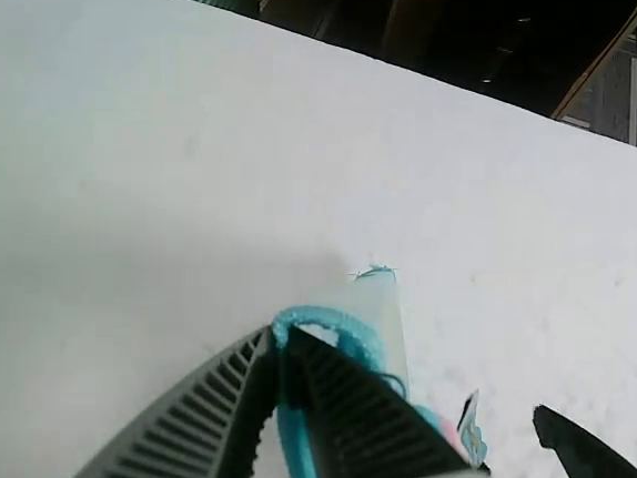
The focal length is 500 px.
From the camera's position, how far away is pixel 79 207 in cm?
34.7

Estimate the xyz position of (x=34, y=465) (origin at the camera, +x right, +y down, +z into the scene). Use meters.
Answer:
(-0.160, 0.128, 0.282)

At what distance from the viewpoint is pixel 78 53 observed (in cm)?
39.9

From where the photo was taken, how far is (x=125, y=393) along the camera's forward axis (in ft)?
0.993

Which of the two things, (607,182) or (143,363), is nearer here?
(143,363)

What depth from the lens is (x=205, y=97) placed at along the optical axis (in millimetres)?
396

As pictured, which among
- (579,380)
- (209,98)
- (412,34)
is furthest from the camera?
(412,34)

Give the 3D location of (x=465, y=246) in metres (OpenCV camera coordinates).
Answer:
(0.107, 0.006, 0.369)

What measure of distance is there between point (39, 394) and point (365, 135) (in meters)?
0.286

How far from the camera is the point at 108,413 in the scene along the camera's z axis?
29.7cm

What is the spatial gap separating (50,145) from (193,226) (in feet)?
0.407

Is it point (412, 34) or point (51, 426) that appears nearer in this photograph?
point (51, 426)

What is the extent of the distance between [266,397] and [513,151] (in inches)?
13.95

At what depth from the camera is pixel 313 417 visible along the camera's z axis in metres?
0.100

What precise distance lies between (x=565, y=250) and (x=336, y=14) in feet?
4.177

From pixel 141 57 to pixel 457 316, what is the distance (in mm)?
318

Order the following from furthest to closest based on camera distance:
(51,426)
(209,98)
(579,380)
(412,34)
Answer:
(412,34)
(209,98)
(579,380)
(51,426)

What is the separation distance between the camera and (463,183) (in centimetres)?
39.1

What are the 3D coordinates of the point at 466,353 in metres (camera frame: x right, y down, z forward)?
(0.099, 0.076, 0.337)

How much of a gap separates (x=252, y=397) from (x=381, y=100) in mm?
348

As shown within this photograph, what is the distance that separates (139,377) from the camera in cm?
30.7

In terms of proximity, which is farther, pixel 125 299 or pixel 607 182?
pixel 607 182

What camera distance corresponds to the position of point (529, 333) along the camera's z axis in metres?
0.348
